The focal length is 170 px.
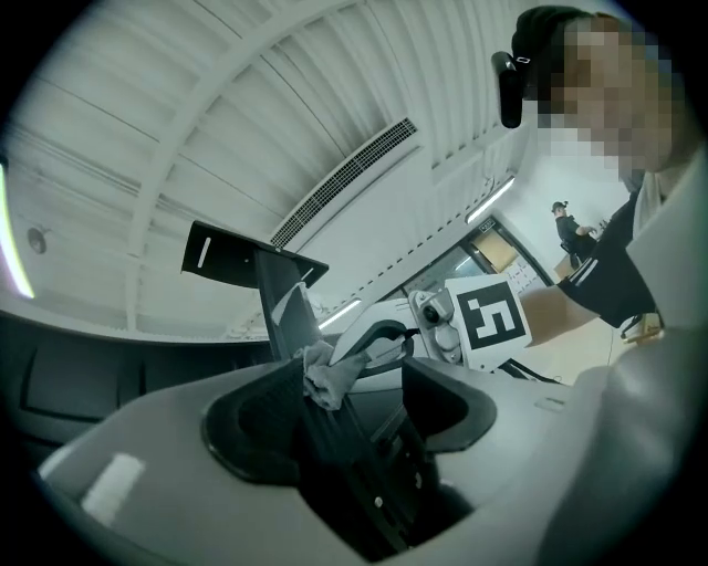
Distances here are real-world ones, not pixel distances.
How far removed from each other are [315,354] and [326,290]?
2.869 meters

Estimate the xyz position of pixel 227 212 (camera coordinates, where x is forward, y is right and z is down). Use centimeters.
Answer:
(107.1, -97.7, -52.7)

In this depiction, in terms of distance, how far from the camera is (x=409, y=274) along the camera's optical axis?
356.8 cm

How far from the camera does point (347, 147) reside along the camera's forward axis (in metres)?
1.110

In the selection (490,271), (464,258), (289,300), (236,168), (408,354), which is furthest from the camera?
(464,258)

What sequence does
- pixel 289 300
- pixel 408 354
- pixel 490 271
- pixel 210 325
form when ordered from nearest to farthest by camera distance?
pixel 408 354 → pixel 289 300 → pixel 210 325 → pixel 490 271

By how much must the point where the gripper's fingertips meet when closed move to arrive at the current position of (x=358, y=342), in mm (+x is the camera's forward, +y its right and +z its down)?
(54, -2, 10)

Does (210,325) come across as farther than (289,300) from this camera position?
Yes

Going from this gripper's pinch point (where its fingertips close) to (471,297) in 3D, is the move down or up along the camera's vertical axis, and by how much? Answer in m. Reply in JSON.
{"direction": "up", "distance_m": 0.037}

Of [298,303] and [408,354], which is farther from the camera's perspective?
[298,303]

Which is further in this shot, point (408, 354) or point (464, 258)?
point (464, 258)

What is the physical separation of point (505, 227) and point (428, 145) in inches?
109.62

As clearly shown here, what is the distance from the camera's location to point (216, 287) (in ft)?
5.087

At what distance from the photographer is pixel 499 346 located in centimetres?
10.9

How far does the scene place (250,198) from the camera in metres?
1.091

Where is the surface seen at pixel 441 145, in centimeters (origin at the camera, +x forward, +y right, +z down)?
(140.5, 97.3, -148.1)

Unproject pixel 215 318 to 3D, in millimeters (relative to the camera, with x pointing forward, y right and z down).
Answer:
(1935, -1940, 547)

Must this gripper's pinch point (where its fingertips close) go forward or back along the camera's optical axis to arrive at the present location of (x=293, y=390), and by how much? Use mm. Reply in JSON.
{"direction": "back", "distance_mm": 32}

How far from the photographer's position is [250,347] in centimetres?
24.3

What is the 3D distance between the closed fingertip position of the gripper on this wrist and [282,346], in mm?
97

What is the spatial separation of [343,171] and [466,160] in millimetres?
1600

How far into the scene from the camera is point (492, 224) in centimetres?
279.5

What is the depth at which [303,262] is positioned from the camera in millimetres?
315

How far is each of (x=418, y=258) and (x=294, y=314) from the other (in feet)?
11.610

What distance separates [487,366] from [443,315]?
59 mm

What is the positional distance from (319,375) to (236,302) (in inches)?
91.85

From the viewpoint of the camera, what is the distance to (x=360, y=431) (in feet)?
0.485
